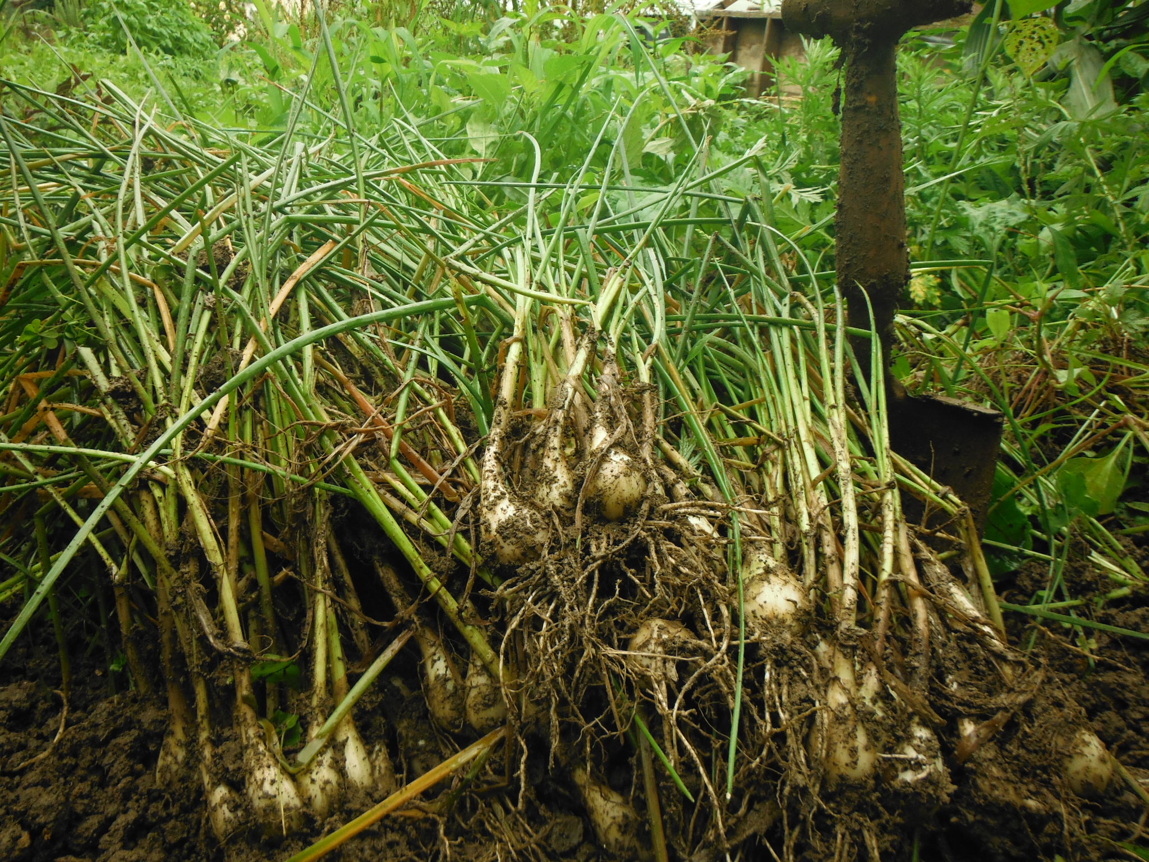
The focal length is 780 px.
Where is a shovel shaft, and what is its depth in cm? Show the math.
Position in the image: (872, 191)
Opposite edges: (870, 39), (886, 354)
Apparent size = √((886 − 870)² + (354 − 39)²) = 315 px
Real size ≈ 14.7 cm
Distance = focal length × real size / apparent size = 780 × 14.7 / 315 = 36.4 cm
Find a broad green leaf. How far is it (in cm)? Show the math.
Position in the image: (1085, 79)
Opposite edges: (1071, 39), (1098, 116)
Apparent size = √((1098 − 1071)² + (116 − 39)²) = 82 px
Real size ≈ 6.4 cm
Distance = focal length × real size / apparent size = 780 × 6.4 / 82 = 60.9 cm
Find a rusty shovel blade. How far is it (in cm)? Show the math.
Position in the image: (948, 447)
Opposite edges: (903, 393), (992, 503)
Apparent size = √((992 − 903)² + (503 − 393)²) = 141 px
Real size ≈ 6.7 cm
Distance = focal length × real size / apparent size = 780 × 6.7 / 141 = 37.1 cm
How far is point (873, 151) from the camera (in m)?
0.358
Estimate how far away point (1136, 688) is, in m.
0.319
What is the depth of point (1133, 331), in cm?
43.0
